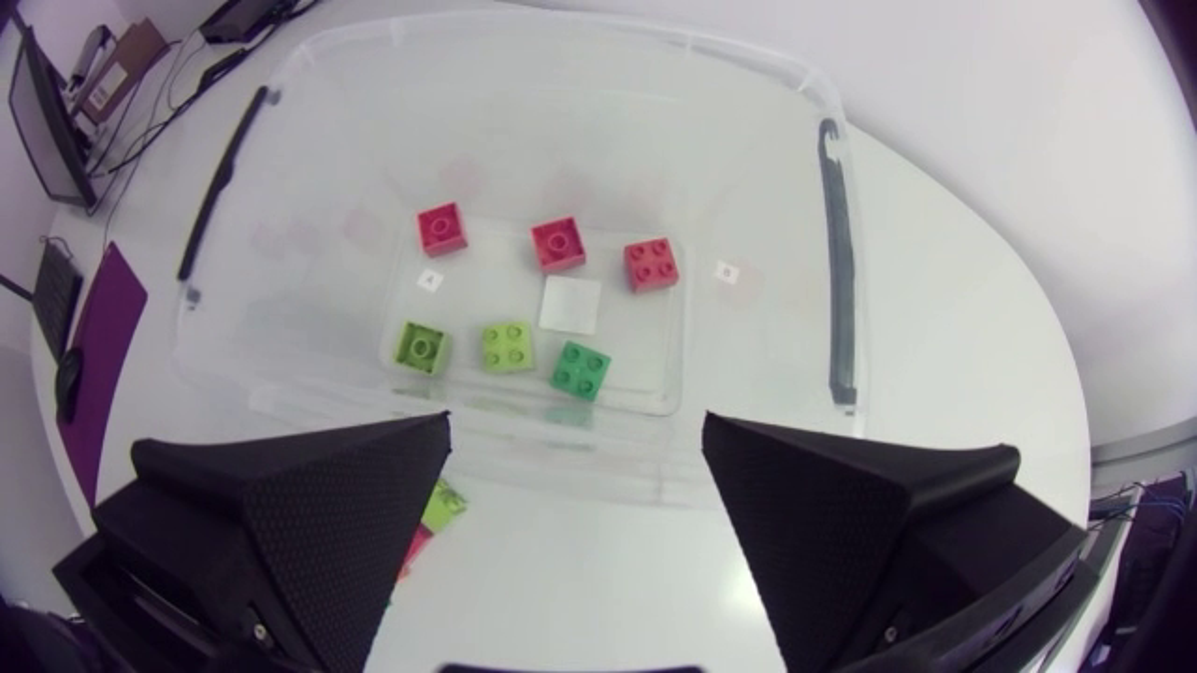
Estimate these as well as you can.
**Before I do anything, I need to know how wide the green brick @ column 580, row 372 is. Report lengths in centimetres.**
3.1cm

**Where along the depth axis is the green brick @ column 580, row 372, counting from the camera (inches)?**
10.9in

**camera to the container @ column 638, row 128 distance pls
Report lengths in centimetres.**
22.6cm

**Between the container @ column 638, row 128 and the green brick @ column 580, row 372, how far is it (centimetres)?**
15.7cm

